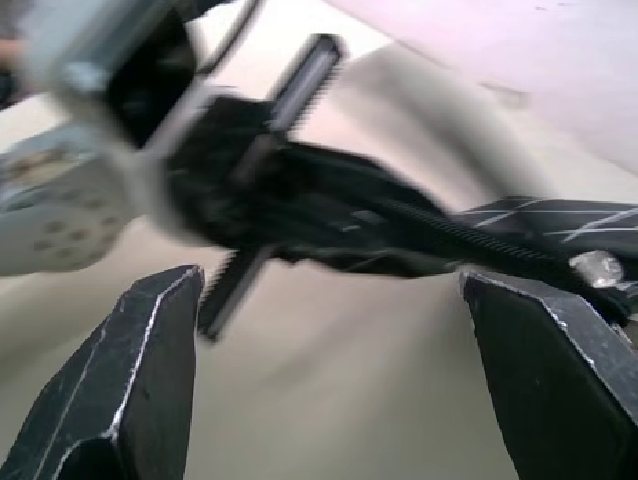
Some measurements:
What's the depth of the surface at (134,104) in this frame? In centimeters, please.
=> 16.4 cm
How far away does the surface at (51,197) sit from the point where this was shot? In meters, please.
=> 0.224 m
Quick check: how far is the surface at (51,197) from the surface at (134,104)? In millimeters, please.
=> 85 mm
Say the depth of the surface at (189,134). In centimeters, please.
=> 17.7 cm
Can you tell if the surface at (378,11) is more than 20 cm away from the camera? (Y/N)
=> Y
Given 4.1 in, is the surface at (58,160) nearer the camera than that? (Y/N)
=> N
